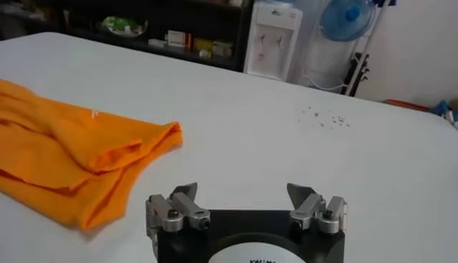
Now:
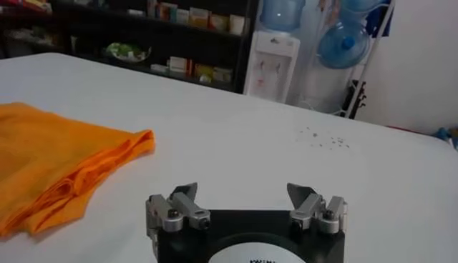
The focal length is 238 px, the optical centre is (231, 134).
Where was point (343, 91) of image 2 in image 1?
[345, 64]
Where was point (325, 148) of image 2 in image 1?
[326, 128]
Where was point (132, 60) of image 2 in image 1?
[129, 35]
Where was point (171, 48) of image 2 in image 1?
[168, 20]
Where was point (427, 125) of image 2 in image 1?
[429, 96]
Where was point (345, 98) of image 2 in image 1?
[347, 71]
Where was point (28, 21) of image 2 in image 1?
out of view
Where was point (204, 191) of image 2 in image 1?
[211, 173]
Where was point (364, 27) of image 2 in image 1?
out of view
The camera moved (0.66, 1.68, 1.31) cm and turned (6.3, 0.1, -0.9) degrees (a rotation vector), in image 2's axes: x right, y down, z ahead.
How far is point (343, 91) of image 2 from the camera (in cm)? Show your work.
Same point in image 1: (345, 64)
Lens distortion: small
With the camera's turn undone = (345, 64) rotated by (-6.3, -0.1, 0.9) degrees = (342, 93)
Shift in y = 93 - 91 = 2 px, too small to triangulate
Depth by eye ≈ 179.1 cm
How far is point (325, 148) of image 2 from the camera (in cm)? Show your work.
Same point in image 1: (326, 128)
Lens distortion: small
With the camera's turn undone = (326, 128) rotated by (-6.3, -0.1, 0.9) degrees = (326, 156)
Shift in y = 156 - 148 = 8 px, too small to triangulate
Depth by eye ≈ 47.5 cm
